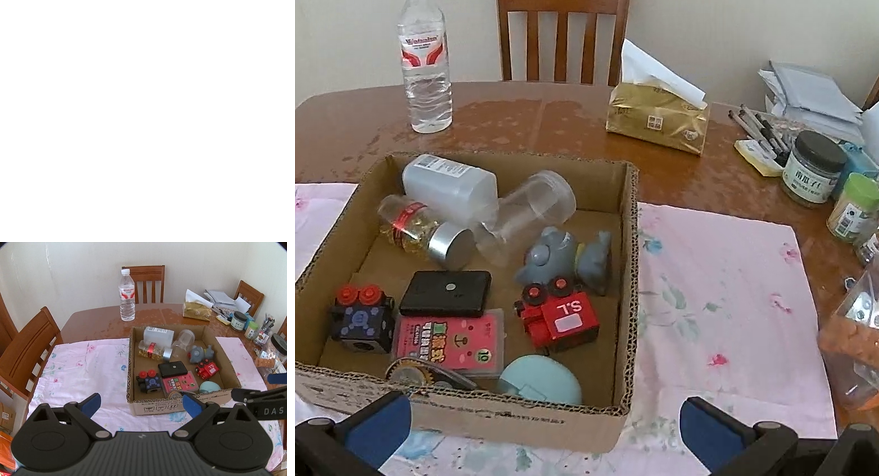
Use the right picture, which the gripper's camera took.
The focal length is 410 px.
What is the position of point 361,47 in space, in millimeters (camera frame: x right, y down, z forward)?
(-737, -683, 1175)

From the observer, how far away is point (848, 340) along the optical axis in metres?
0.32

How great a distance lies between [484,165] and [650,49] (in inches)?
40.62

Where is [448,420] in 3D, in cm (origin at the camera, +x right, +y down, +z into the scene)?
(-8.7, 11.4, 23.7)

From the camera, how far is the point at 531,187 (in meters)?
0.37

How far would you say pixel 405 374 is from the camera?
26.1 cm

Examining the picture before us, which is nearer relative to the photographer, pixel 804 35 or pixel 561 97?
pixel 561 97

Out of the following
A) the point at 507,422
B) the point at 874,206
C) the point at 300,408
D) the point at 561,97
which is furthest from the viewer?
the point at 561,97

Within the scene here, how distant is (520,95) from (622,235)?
352 mm

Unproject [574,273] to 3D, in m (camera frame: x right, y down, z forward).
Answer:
(-0.010, 0.028, 0.332)

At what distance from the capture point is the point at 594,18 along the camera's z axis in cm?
111.6

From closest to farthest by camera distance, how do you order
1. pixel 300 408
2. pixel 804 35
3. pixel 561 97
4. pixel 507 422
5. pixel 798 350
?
pixel 507 422, pixel 300 408, pixel 798 350, pixel 561 97, pixel 804 35

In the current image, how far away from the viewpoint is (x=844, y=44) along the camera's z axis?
111.2 cm

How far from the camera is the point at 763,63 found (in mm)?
1220

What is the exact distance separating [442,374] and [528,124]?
39.3cm

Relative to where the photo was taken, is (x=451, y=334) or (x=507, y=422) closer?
(x=507, y=422)

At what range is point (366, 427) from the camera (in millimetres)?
90

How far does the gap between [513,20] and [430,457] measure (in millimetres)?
1192

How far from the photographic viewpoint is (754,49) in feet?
3.91

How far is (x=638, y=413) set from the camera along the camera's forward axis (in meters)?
0.29

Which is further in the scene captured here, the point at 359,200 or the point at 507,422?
the point at 359,200

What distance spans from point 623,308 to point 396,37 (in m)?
1.31

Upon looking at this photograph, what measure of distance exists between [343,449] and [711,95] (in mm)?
1443
